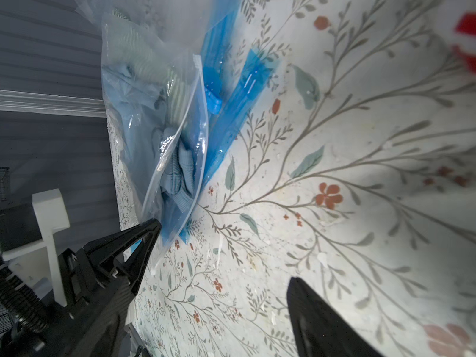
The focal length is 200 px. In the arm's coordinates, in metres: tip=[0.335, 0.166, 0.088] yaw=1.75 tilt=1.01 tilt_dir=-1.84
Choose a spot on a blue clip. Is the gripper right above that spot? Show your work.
Blue clip: pixel (213, 102)
Where the gripper would land: (303, 248)
Gap right in the picture ≈ -0.081 m
Gap up in the picture ≈ 0.106 m
Picture right, in the arm's axes = (cos(yaw), sin(yaw)) = (cos(1.75), sin(1.75)) = (-0.178, 0.984)
Picture up, in the arm's axes = (-sin(yaw), cos(yaw)) = (-0.984, -0.178)
Move = gap right × picture right + gap up × picture up = -0.081 × (-0.178, 0.984) + 0.106 × (-0.984, -0.178) = (-0.090, -0.099) m
Target = tip + move = (0.335, 0.166) + (-0.090, -0.099) = (0.245, 0.067) m
Length of the move = √((-0.090)² + (-0.099)²) = 0.134 m
Lined up (within 0.02 m)? 0.134 ≥ 0.02, so no
